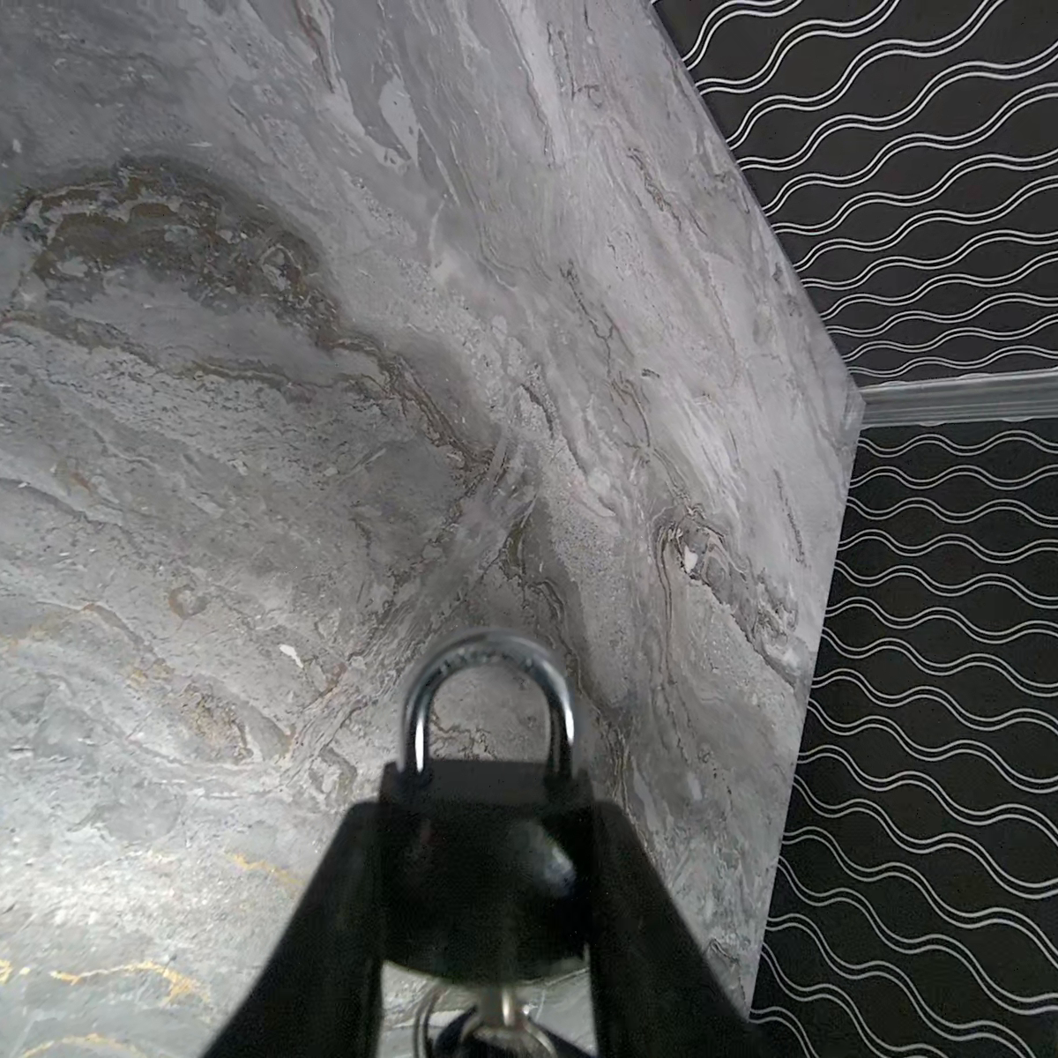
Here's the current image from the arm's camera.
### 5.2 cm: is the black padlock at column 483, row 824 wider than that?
No

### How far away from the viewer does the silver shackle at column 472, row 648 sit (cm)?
8.6 cm

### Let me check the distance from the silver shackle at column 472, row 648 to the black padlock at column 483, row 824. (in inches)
0.9 in

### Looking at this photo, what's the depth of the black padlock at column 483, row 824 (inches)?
3.2 in

